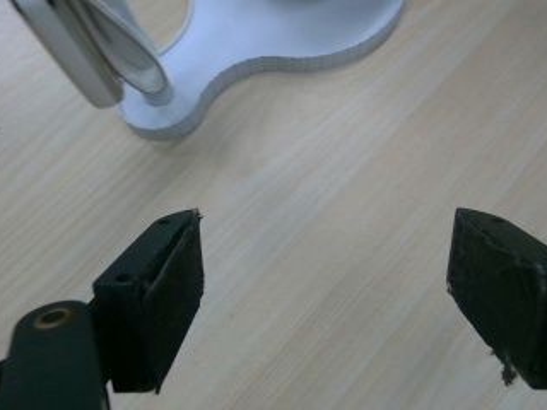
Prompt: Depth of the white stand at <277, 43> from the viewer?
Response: 26.1 centimeters

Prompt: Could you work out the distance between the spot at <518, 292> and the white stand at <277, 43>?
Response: 23.6 centimeters

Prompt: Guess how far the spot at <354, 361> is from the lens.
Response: 20.7 centimeters

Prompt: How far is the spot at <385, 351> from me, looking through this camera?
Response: 20.7 centimeters

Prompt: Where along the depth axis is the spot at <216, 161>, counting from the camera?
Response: 25.0 centimeters

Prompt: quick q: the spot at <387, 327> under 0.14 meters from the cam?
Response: no

